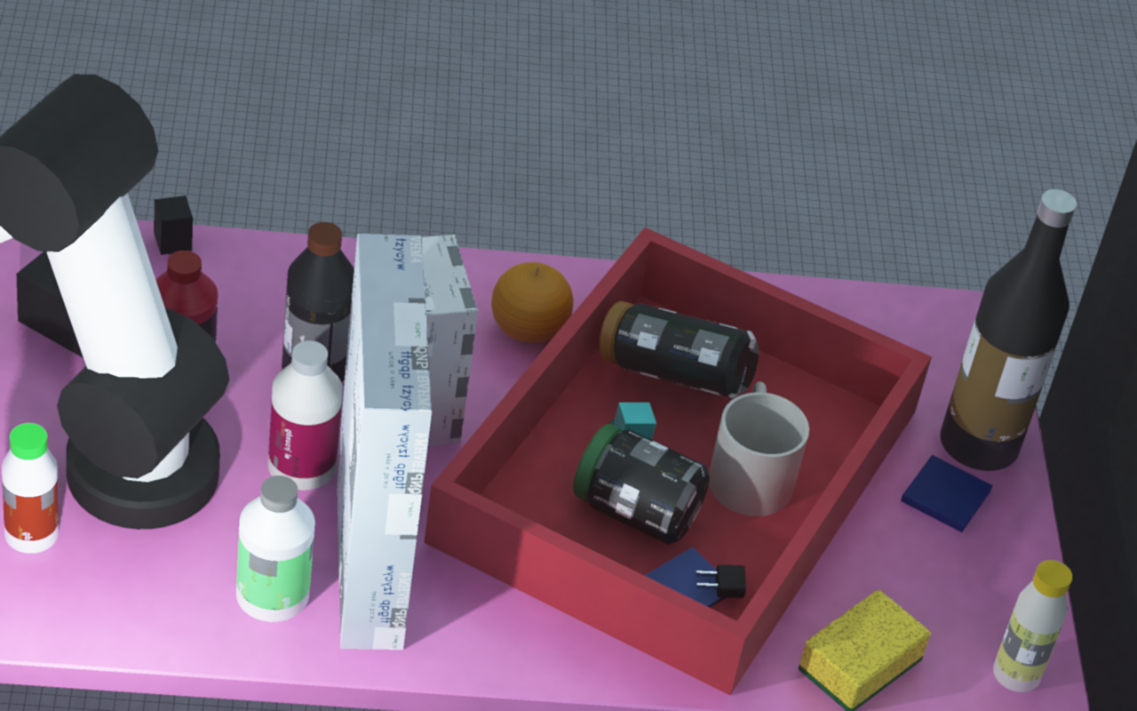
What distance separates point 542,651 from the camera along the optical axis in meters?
2.287

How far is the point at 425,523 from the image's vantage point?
2373mm

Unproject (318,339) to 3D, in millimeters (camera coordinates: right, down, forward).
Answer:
(-224, -14, 2424)

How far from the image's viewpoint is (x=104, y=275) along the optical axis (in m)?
2.185

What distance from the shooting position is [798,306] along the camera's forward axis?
2.516 m

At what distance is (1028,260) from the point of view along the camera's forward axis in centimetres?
235.2

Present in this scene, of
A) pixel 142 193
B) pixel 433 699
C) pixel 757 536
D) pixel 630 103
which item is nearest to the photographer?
pixel 433 699

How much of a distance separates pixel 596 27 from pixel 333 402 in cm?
170.8

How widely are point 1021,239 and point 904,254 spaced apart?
175mm

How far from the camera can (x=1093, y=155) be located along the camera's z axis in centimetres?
385.9

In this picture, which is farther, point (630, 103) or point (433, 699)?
point (630, 103)

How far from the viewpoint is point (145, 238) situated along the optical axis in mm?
2585

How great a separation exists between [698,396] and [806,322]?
0.122 metres

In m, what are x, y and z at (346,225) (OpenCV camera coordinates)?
(-0.292, -0.172, 3.571)

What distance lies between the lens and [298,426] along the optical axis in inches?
91.56

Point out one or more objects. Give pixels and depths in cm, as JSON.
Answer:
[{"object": "sponge", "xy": [863, 651], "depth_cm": 227.9}]

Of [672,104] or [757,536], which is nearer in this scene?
[757,536]

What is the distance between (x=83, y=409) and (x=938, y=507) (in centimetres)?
76.9
